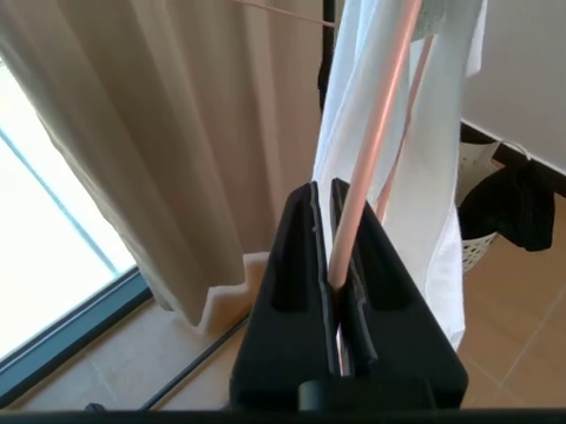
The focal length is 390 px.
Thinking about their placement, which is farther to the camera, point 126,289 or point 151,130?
point 126,289

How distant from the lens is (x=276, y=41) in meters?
0.827

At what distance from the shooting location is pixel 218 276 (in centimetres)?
124.6

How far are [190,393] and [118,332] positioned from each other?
1.093ft

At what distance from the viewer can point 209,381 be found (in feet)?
3.705

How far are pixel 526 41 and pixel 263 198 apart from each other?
106.2cm

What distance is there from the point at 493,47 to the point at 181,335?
1471 mm

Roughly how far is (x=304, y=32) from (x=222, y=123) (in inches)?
10.64

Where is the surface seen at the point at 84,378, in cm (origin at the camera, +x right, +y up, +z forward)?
(-59.9, -50.6, 117.2)

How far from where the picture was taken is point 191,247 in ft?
3.587

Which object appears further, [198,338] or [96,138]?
[198,338]

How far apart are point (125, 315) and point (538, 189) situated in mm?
1322

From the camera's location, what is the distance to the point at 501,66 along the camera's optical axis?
1.368m

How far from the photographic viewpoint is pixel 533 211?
99.8cm

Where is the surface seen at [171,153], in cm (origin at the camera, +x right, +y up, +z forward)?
(-23.6, 12.4, 82.6)

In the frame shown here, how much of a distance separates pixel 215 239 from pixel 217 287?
0.295 metres

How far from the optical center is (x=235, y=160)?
968 millimetres

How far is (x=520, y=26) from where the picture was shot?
1283 mm

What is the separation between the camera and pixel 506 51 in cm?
133.9

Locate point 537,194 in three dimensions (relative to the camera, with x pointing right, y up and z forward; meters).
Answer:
(0.695, 0.047, 1.016)
